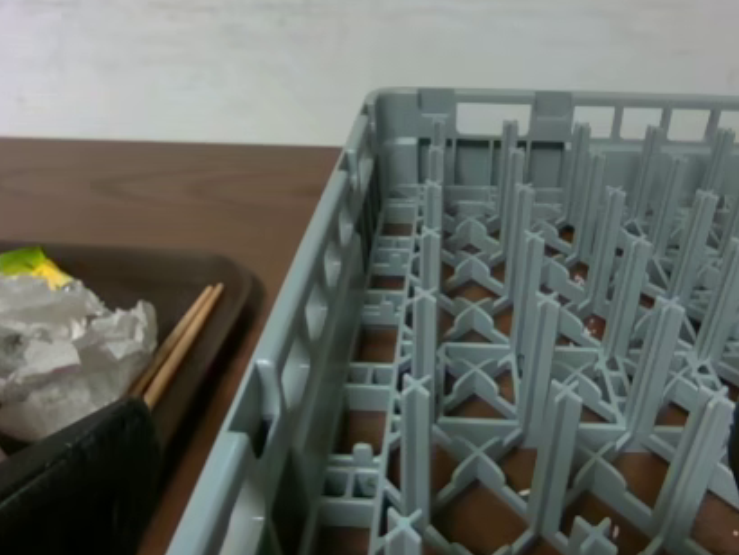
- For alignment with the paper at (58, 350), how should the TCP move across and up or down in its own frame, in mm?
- Move 184 mm to the left and 100 mm down.
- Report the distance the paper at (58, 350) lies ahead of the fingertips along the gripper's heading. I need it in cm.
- 16.2 cm in the pointing direction.
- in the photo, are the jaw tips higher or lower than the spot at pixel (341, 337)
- In the photo, the jaw tips appear lower than the spot at pixel (341, 337).
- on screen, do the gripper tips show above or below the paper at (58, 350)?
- In the image, the gripper tips are below the paper at (58, 350).
